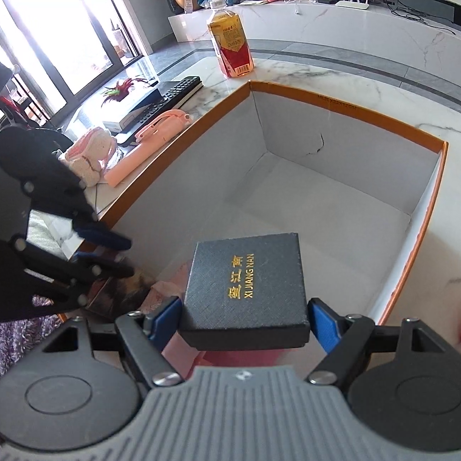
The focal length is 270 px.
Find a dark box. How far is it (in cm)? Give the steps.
Position in the image: (245, 296)
Endpoints: (184, 299), (304, 289)
Size in pixels = sqrt((304 - 184)^2 + (299 - 289)^2) = 120 px
Physical size: about 6.2 cm
Depth = focal length * physical size / size in pixels = 270 * 6.2 / 120 = 13.9 cm
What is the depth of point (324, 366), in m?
0.061
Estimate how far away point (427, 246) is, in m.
0.237
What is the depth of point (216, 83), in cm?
48.9
